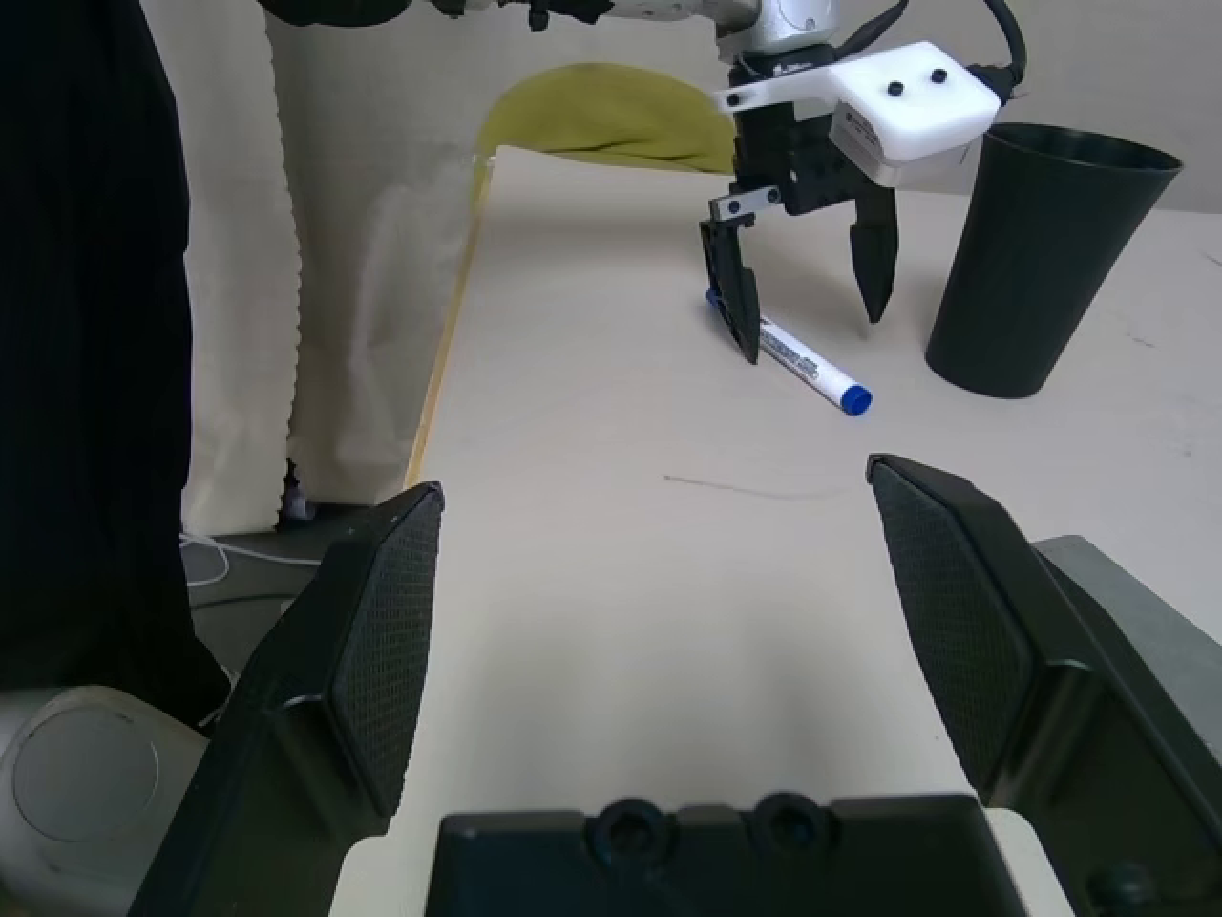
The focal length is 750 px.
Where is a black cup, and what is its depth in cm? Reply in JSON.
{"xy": [1062, 195], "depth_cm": 31.5}
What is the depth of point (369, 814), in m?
0.090
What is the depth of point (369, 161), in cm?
96.8
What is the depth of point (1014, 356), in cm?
36.4
